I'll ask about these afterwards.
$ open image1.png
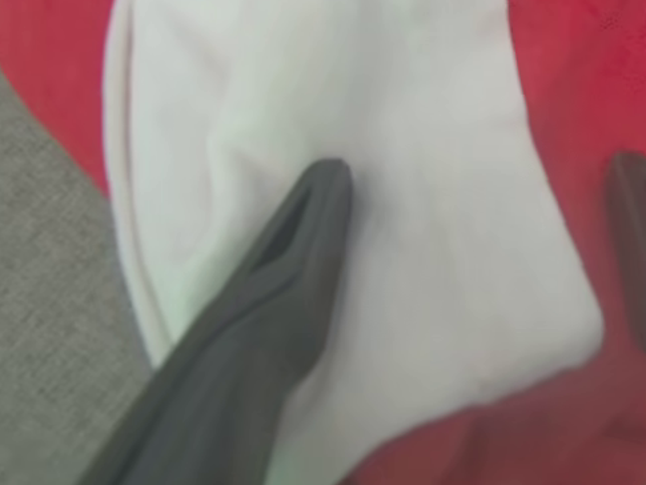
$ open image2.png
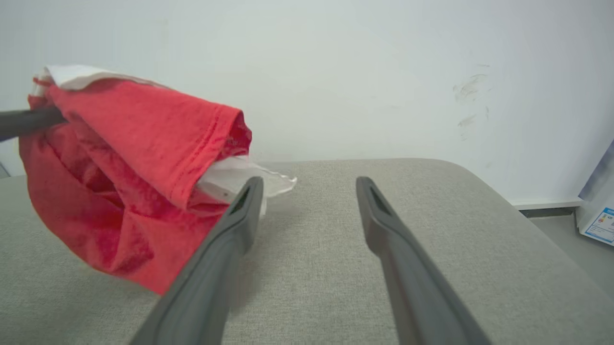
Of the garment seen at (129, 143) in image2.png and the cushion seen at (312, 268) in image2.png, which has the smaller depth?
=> the garment
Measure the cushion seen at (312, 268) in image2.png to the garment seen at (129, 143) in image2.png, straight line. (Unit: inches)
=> Around 8 inches.
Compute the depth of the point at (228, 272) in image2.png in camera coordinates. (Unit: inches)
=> The depth is 3 inches.
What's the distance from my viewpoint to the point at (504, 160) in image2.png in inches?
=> Roughly 27 inches from the viewpoint.
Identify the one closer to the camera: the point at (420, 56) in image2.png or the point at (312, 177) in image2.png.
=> The point at (312, 177) in image2.png.
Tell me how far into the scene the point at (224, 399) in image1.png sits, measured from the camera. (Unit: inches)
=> I'd estimate 3 inches.
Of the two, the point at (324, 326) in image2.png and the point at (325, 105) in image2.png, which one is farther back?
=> The point at (325, 105) in image2.png, it's more distant.
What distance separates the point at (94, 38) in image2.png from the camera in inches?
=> 20 inches from the camera.
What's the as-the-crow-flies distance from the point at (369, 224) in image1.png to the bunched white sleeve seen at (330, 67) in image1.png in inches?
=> My estimate is 1 inch.
